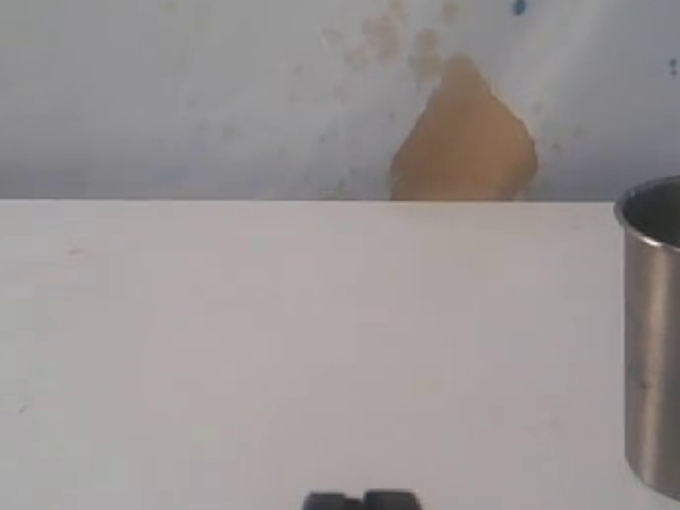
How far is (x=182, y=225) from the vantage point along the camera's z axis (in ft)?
2.363

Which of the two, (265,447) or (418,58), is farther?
(418,58)

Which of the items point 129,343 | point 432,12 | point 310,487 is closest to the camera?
point 310,487

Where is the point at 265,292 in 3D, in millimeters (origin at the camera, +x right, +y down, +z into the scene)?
(-47, 24, 612)

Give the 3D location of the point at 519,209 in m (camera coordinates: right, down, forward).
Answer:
(0.134, -0.034, 0.727)

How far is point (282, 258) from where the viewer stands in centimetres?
65.9

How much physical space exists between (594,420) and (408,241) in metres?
0.240

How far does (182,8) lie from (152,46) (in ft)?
0.124

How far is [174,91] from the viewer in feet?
2.492

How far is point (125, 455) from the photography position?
458mm

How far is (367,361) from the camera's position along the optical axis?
0.530 m

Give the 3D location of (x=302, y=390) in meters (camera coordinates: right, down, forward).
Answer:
(-0.020, 0.071, 0.505)

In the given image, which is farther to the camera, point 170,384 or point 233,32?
point 233,32

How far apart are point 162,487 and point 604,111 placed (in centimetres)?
45.3

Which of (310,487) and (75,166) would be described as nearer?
(310,487)

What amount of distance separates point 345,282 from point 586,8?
0.878ft

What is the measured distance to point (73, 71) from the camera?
0.761 meters

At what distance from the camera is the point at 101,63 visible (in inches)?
29.76

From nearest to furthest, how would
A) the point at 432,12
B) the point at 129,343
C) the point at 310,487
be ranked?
the point at 310,487, the point at 129,343, the point at 432,12

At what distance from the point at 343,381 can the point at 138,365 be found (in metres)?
0.116

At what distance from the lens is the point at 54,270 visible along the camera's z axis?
652 millimetres

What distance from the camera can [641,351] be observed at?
0.396m

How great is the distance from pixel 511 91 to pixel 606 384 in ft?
0.974
